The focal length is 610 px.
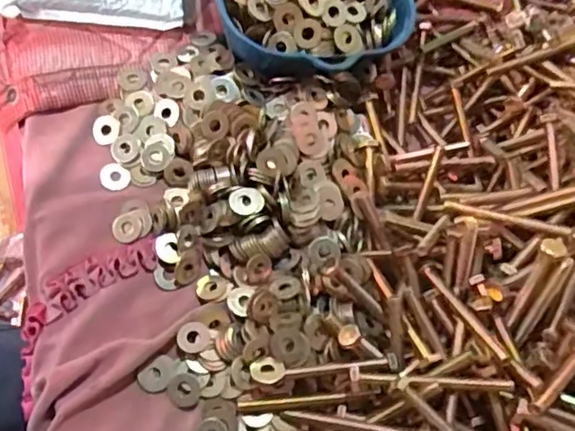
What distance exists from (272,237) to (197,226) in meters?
0.062

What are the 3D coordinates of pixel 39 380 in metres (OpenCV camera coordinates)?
(-0.182, 0.121, 0.424)

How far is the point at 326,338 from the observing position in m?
0.464

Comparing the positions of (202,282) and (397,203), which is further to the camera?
(397,203)

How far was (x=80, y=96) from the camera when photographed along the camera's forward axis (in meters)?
0.514

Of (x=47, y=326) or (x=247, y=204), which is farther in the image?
(x=247, y=204)

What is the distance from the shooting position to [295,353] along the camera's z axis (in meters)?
0.451

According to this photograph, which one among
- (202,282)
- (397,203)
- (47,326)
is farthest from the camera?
(397,203)

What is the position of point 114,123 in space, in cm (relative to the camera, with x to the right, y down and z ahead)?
(-15.1, -8.0, 51.2)

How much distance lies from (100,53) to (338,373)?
341 mm

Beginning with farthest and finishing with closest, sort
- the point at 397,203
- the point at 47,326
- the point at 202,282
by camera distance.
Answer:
the point at 397,203, the point at 202,282, the point at 47,326

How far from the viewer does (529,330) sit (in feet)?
1.529

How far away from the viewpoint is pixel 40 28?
1.695 feet

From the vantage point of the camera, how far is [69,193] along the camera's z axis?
0.488 m

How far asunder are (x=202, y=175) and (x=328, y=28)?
0.563 feet

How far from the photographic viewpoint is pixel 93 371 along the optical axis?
0.428m

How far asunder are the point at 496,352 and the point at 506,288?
0.053 metres

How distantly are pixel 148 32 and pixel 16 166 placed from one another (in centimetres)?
50.7

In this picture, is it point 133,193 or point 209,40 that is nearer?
point 133,193

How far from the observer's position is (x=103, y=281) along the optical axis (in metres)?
0.459

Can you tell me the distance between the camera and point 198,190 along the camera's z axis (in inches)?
19.37

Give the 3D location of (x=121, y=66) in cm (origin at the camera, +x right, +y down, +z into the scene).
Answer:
(-15.1, -13.6, 53.4)

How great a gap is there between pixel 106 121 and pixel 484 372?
13.92 inches
